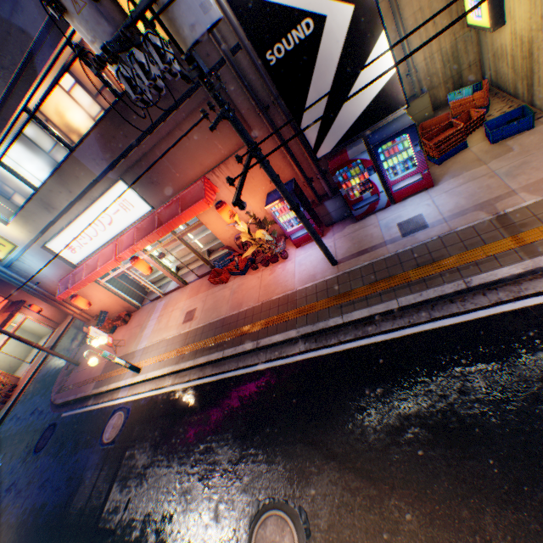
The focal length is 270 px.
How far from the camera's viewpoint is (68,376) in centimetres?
1541

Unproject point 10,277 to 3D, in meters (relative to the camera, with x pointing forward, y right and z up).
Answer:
(13.71, -13.18, -0.32)

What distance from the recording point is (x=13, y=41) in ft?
23.0

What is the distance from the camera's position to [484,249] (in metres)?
5.94

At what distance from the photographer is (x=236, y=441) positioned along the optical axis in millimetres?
6801

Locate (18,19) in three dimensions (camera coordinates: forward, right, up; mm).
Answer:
(6684, -6235, 6214)

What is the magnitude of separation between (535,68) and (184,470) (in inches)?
540

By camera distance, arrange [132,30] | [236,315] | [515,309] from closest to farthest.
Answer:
[132,30], [515,309], [236,315]

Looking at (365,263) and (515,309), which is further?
(365,263)

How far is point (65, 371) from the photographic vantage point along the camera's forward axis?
52.9 feet

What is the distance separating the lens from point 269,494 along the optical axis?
5.59 metres

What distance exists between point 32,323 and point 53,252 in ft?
51.8

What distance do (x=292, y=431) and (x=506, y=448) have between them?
380cm

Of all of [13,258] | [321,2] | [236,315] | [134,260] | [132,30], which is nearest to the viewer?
[132,30]

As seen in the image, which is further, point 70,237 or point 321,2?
point 70,237

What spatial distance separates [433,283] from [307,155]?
497 centimetres

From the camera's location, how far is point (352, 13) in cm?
602

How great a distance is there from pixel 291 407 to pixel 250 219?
21.8 ft

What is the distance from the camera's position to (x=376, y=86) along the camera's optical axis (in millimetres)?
6938

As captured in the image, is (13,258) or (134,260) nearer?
(134,260)

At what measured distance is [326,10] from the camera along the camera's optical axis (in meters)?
6.02

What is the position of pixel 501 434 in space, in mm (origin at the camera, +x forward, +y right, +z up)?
(4191, 3543, -2521)

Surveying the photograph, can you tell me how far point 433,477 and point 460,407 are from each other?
120 cm
